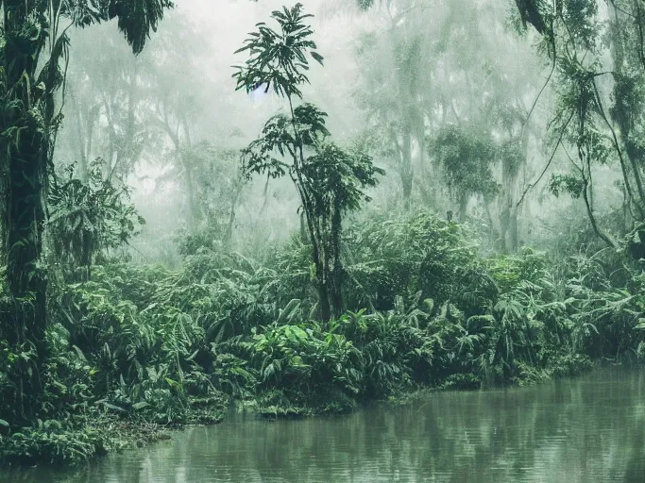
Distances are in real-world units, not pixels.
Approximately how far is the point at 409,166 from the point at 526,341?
59.4 ft

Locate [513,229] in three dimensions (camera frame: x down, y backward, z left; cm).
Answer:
(-43, -3130, -688)

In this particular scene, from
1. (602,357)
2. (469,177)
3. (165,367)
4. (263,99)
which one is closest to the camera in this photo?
(165,367)

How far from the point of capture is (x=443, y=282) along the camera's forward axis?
1646 cm

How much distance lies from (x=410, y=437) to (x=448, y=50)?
2527cm

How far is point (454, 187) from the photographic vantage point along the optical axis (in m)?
26.7

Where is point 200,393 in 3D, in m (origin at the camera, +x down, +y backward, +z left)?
(2.32, -13.36, 1.85)

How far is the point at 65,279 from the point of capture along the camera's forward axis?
564 inches

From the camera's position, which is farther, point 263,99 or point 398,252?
point 263,99

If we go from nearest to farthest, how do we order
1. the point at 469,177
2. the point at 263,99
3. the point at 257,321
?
1. the point at 257,321
2. the point at 469,177
3. the point at 263,99

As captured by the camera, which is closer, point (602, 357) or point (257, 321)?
point (257, 321)

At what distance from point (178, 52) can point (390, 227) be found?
26.0m

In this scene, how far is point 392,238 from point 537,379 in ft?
12.5

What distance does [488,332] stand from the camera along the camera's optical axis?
1602 cm

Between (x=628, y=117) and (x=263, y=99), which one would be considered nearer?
(x=628, y=117)

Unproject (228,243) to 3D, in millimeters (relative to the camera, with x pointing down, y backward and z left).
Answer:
(73, -27296, 2932)

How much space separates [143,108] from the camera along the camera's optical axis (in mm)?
40167

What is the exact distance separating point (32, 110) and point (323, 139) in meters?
5.92

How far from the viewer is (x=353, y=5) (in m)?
36.6

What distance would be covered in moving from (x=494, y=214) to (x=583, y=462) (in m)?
31.0

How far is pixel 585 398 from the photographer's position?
43.7 feet

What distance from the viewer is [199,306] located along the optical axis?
15927 mm

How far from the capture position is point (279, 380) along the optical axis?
12687 millimetres
